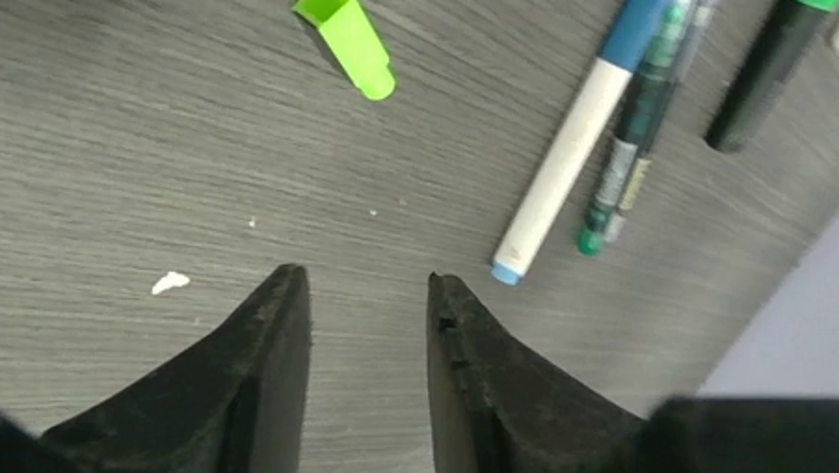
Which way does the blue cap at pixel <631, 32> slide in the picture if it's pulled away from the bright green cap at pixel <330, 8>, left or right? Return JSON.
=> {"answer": "right"}
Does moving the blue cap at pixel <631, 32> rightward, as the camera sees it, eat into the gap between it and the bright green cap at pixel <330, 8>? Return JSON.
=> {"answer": "no"}
